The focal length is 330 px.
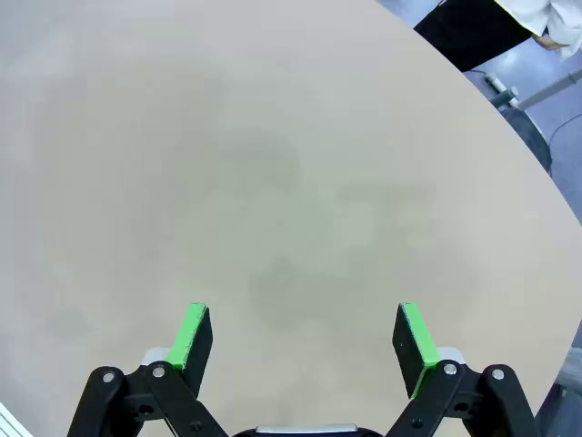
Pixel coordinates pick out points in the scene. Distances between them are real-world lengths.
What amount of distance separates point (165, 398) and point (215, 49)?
0.290m

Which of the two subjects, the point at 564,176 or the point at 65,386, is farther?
the point at 564,176

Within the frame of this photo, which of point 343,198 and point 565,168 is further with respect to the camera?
point 565,168

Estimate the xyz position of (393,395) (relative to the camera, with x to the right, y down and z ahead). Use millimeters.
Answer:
(93, 155, 263)

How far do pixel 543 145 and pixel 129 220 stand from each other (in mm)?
1304

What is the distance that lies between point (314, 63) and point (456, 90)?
16.5 centimetres

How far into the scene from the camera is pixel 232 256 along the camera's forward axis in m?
0.255

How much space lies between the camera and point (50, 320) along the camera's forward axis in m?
0.221

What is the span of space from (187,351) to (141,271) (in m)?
0.161

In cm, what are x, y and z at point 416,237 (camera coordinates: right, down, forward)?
(11.3, 1.0, 28.4)

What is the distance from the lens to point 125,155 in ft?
0.815

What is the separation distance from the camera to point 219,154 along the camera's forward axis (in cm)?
26.2

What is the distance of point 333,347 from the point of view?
0.853ft

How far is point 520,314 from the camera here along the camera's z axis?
298 millimetres

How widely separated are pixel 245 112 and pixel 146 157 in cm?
9.2

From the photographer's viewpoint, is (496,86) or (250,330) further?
(496,86)

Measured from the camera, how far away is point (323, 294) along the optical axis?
0.264 m

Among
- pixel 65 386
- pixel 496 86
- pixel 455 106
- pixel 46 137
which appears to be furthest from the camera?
pixel 496 86

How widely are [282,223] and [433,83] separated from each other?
8.90 inches

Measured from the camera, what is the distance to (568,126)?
156.2 cm

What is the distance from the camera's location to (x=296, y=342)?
25.6cm

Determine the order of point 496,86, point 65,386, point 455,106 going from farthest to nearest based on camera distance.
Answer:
point 496,86, point 455,106, point 65,386

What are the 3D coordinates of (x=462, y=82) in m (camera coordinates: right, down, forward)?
(0.197, -0.166, 0.320)
